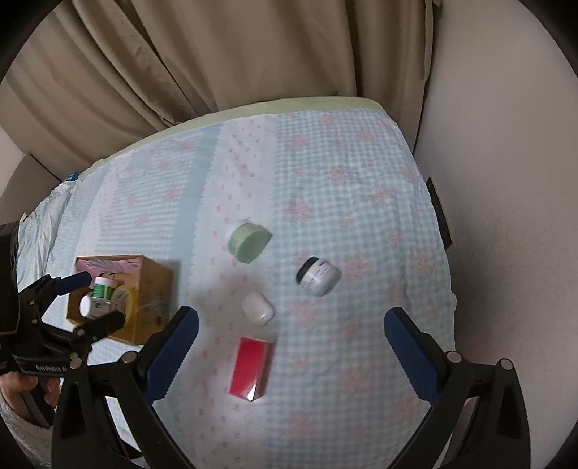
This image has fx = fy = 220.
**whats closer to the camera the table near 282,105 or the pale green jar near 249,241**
the pale green jar

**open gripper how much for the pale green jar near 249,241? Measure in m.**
0.069 metres

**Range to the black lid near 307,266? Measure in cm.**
33.2 centimetres

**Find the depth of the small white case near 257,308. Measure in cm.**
35.4 centimetres

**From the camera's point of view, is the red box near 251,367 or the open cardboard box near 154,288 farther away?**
the open cardboard box

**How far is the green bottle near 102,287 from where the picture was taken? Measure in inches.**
14.3 inches

